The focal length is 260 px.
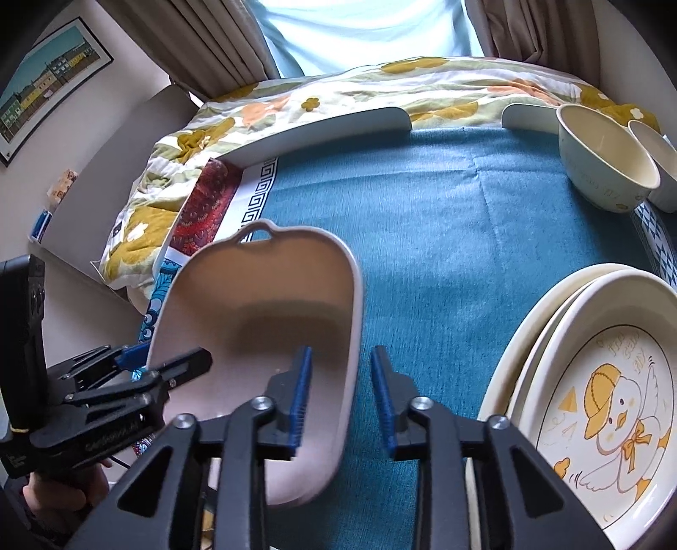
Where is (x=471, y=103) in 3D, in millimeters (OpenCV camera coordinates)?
(319, -446, 445)

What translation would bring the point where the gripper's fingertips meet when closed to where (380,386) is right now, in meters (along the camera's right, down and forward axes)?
(0.014, 0.000, -0.038)

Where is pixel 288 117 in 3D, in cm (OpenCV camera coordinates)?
(-17.5, -59.1, 74.4)

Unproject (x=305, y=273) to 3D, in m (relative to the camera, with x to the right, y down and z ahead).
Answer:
(-0.022, -0.010, 0.166)

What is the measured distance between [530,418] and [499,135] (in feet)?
0.86

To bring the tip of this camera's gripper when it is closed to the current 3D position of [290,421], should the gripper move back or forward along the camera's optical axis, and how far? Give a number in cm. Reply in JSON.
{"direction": "back", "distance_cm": 5.7}

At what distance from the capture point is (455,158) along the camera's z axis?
208mm

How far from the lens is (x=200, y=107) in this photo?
1.05 m

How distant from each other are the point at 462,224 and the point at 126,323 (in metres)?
1.18

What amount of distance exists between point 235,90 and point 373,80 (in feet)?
2.73

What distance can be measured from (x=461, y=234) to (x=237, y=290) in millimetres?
173

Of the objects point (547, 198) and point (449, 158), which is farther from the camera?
point (449, 158)

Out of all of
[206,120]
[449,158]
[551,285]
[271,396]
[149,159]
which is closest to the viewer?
[271,396]

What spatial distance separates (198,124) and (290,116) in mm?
545

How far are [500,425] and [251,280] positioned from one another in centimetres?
17.3

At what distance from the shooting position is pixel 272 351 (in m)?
0.18

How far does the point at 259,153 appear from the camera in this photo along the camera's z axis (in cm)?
30.0

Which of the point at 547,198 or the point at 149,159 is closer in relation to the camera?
the point at 547,198

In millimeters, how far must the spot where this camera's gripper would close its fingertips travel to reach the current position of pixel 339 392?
38

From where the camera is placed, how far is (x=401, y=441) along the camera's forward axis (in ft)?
0.22

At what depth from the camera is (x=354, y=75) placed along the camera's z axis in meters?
0.73

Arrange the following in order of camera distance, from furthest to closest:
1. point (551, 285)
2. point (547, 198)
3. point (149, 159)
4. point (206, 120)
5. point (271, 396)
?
point (206, 120) → point (149, 159) → point (547, 198) → point (551, 285) → point (271, 396)

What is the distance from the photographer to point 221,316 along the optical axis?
0.630 feet

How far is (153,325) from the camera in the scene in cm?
23.9

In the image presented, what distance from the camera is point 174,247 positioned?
10.26 inches

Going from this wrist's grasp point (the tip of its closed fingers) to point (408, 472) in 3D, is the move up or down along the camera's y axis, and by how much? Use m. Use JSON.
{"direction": "down", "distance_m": 0.069}

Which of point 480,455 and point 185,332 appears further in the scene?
point 185,332
